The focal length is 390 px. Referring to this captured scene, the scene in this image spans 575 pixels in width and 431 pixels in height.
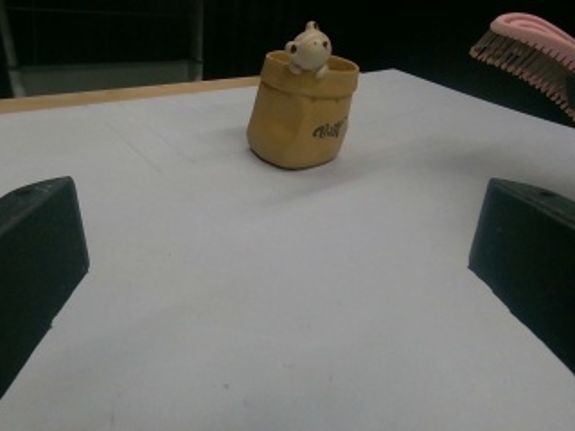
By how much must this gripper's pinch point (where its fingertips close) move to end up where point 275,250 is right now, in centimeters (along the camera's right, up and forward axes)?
(-0.4, -2.5, 11.9)

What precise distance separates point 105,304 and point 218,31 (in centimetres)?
218.1

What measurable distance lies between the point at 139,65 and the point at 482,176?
5.434ft

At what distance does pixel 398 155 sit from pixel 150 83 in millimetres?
1627

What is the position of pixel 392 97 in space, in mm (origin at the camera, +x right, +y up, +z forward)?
(143, 161, 544)

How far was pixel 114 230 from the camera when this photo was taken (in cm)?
21.7

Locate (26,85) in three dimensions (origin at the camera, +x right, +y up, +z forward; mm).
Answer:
(-999, 499, 1414)

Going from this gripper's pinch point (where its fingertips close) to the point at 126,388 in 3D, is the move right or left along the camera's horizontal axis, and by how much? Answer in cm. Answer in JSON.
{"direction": "left", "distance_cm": 5.8}

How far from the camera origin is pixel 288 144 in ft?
0.987

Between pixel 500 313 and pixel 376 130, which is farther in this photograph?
pixel 376 130

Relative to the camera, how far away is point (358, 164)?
1.132 feet

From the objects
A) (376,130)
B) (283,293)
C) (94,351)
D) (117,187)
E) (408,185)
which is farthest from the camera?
(376,130)

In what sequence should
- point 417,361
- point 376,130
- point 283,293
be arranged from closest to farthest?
point 417,361
point 283,293
point 376,130

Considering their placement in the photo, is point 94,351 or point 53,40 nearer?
point 94,351

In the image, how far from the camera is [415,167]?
358mm

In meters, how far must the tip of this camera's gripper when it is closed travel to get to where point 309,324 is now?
0.096

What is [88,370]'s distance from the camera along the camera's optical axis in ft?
0.476

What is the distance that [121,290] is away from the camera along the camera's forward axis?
182 mm

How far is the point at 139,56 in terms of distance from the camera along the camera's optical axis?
1639 mm

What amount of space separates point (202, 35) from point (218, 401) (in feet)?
6.006

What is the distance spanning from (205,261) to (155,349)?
0.060m

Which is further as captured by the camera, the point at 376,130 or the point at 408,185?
the point at 376,130

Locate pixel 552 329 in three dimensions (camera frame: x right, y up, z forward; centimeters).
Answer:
(4.8, -2.1, 7.4)

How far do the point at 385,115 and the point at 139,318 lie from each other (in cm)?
39.1

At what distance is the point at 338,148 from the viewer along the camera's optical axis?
335 mm

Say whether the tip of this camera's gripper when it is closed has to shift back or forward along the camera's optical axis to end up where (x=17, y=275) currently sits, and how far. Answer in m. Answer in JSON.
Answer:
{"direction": "back", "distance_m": 0.046}

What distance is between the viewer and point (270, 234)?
239mm
